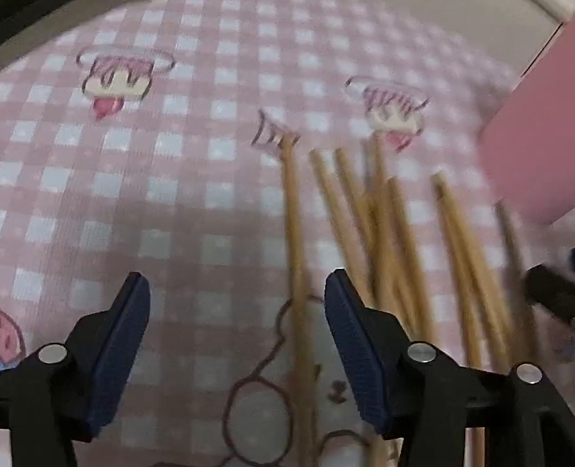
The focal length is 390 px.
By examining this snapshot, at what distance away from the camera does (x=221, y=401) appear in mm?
126

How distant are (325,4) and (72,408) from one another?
27.7 cm

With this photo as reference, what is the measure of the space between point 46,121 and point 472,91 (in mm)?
268

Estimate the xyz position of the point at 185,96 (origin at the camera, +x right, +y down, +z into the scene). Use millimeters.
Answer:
(-49, -66, 175)

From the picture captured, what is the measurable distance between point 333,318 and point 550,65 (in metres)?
0.170

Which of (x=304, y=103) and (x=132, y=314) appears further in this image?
(x=304, y=103)

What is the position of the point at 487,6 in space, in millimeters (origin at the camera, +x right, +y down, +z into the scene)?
(229, -234, 330)

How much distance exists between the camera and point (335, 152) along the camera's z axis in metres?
0.182

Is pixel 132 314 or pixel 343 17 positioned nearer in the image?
pixel 132 314

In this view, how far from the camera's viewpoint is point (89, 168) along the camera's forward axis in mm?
146

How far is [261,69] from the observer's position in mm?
196

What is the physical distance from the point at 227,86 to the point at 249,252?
0.293 ft

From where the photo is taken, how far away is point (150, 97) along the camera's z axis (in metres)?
0.170

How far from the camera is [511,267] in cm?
18.5

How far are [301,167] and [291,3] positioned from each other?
0.139 m

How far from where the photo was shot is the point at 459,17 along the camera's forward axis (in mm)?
358

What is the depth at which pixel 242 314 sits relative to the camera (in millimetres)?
141

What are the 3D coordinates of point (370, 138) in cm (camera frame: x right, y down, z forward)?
(4.4, -4.8, 19.4)

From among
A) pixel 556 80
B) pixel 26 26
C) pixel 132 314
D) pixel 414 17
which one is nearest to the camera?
pixel 132 314

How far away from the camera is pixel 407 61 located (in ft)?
0.771

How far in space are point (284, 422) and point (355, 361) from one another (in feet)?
0.171

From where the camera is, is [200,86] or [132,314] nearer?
[132,314]

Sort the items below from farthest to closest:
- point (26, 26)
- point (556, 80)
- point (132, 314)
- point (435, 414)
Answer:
point (26, 26) > point (556, 80) > point (132, 314) > point (435, 414)
